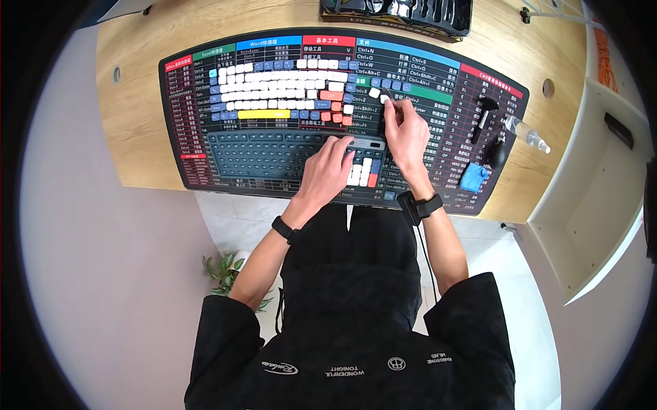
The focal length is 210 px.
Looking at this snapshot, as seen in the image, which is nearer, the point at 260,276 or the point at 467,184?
the point at 260,276

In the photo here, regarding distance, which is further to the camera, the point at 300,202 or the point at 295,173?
the point at 295,173

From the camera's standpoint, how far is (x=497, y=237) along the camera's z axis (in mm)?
1505

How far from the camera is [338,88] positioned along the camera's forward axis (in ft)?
1.117

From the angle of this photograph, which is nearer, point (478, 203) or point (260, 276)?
point (260, 276)

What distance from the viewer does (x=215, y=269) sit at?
2.045 metres

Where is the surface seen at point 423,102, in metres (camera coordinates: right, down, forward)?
(0.162, -0.213, 0.348)

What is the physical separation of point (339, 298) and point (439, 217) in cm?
25.5

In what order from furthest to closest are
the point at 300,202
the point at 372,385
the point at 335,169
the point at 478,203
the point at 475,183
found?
the point at 478,203
the point at 475,183
the point at 300,202
the point at 335,169
the point at 372,385

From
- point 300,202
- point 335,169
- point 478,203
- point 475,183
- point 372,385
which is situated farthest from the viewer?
point 478,203

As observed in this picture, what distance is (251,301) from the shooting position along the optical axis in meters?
0.353

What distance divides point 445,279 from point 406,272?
14.4 cm

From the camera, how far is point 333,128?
39.9 centimetres

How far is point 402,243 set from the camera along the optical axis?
52.4 centimetres

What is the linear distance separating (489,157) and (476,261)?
1705 mm

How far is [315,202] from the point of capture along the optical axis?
38.5cm

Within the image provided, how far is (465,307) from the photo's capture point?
26.6cm

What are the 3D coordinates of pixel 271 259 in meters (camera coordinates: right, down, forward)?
(-0.130, 0.091, 0.368)

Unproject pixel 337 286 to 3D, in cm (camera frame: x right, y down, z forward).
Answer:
(-0.8, 16.3, 43.3)

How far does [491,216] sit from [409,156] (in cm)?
40.9

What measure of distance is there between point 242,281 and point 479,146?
1.930ft

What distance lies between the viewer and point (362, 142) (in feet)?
1.284

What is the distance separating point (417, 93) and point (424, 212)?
22.8 cm
